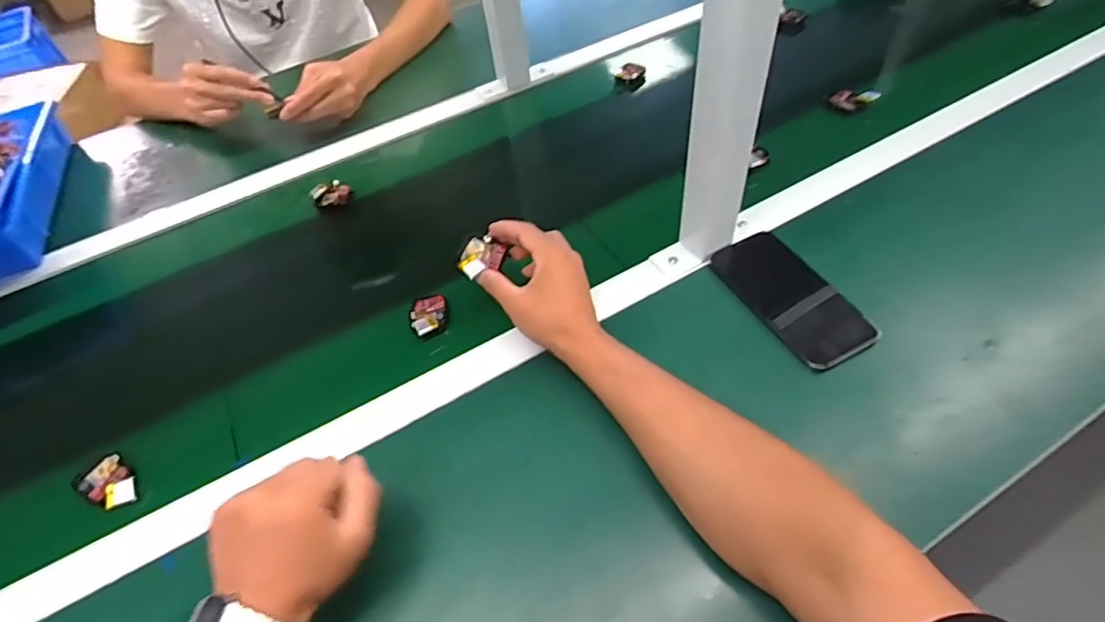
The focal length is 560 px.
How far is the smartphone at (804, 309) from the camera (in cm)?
54.6
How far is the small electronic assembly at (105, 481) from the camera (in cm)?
48.7
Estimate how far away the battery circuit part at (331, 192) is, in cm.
71.7
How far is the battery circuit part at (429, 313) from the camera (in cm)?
56.7
